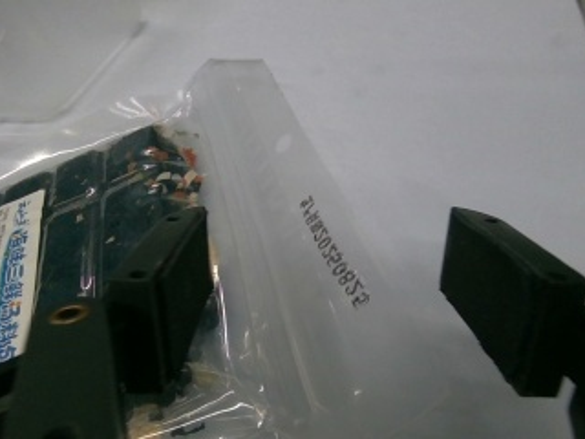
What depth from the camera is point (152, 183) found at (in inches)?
6.28

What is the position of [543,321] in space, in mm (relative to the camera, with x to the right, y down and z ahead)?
(43, 17, 68)

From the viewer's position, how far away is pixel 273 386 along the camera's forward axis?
100mm

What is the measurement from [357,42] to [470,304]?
0.598 ft

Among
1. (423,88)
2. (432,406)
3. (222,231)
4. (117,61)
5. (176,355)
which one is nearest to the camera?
(176,355)

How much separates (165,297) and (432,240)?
0.10 m

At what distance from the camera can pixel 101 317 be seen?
6.6 centimetres

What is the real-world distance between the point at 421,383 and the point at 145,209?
11.1 cm

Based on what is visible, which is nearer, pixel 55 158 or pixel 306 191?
pixel 306 191

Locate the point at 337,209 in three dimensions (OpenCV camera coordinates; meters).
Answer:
(0.018, -0.004, 0.158)

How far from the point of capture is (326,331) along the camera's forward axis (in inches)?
4.76

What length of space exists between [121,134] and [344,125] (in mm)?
125

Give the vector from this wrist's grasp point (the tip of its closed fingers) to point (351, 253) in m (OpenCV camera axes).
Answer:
(0.013, 0.006, 0.033)

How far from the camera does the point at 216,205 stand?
0.17 meters

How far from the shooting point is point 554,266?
0.232 feet

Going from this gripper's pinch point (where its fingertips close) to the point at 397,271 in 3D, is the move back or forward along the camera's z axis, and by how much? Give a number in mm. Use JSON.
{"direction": "forward", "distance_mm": 25}

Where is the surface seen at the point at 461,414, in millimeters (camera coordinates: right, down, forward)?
(46, 53, 108)

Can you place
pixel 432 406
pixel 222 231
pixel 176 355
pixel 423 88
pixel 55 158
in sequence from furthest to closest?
pixel 55 158 > pixel 423 88 > pixel 222 231 > pixel 432 406 > pixel 176 355

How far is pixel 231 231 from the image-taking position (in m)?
0.16

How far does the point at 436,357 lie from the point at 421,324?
0.42 inches

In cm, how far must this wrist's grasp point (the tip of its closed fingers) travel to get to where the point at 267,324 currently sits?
3.0

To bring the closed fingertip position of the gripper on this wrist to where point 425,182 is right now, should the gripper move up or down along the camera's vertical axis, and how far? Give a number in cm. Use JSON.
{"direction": "up", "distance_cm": 2.1}

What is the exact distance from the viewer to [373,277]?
0.14m

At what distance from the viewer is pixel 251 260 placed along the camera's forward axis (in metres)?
0.15

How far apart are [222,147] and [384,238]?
0.310 ft

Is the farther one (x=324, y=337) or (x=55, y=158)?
(x=55, y=158)
